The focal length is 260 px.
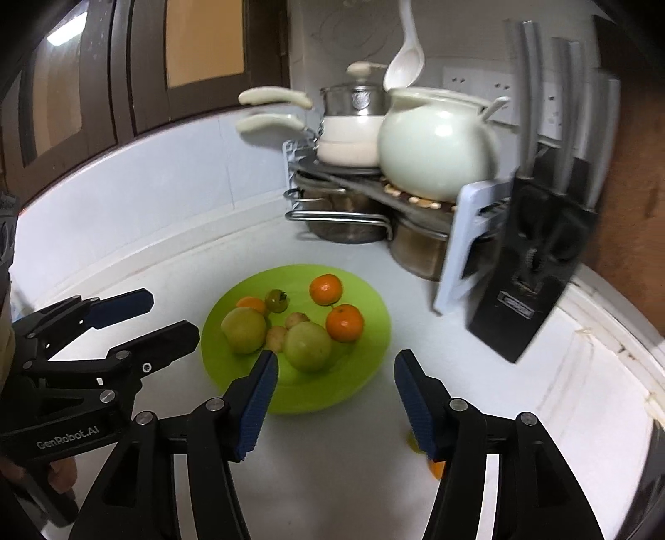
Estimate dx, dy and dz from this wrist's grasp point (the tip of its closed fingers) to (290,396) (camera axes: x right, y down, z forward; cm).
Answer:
(-4.3, 6.6, 9.0)

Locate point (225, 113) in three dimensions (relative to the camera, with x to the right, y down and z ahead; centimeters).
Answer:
(-21.6, -33.8, 38.4)

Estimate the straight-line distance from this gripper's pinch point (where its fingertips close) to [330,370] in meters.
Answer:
0.127

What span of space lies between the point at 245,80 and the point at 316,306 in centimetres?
49.9

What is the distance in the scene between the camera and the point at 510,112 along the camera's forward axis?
254 millimetres

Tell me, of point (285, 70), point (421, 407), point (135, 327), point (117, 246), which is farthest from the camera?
point (285, 70)

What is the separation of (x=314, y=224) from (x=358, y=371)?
295 millimetres

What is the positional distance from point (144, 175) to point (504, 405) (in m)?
0.636

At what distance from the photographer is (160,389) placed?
8.92 inches

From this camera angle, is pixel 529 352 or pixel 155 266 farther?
pixel 155 266

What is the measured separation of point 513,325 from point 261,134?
0.525 meters

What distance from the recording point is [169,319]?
0.313 meters

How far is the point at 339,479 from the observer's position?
16.8 centimetres

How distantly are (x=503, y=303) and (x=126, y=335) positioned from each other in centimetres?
50.0

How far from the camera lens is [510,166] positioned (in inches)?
12.06

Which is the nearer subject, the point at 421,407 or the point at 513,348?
the point at 421,407

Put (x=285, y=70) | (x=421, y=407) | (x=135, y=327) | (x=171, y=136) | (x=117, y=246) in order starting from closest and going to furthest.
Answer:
1. (x=421, y=407)
2. (x=135, y=327)
3. (x=171, y=136)
4. (x=117, y=246)
5. (x=285, y=70)

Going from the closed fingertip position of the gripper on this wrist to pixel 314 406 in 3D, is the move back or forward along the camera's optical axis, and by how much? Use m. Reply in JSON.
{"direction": "forward", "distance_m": 0.077}

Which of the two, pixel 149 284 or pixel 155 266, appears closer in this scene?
pixel 149 284

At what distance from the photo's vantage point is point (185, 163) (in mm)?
380

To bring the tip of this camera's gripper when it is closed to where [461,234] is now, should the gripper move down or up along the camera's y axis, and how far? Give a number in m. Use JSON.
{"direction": "up", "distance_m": 0.085}

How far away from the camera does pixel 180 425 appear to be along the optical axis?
0.065 metres

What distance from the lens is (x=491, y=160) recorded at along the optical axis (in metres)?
0.212

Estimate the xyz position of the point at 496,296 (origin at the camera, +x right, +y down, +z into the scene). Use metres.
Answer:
(0.174, 0.011, 0.239)

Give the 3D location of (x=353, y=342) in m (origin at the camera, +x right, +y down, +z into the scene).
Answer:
(0.019, 0.061, 0.272)

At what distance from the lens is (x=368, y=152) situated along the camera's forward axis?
1.128 feet

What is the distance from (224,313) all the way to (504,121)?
1.632ft
